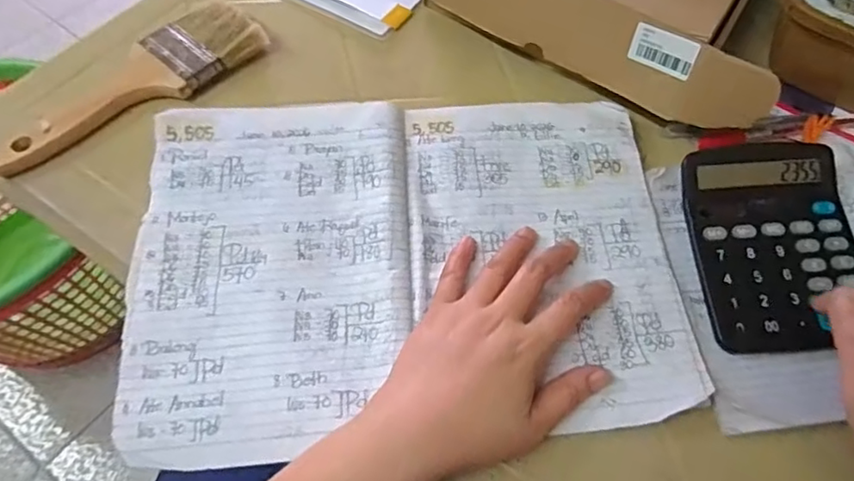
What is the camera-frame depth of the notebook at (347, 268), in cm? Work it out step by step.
Edges: (115, 397), (711, 378)
Actual size across the line of sight ≈ 41.7 cm
Size in the image = sqrt((711 - 115)^2 + (397 - 378)^2) = 596 px
Focal length ≈ 590 px
Depth = focal length * actual size / size in the image = 590 * 41.7 / 596 = 41.3 cm
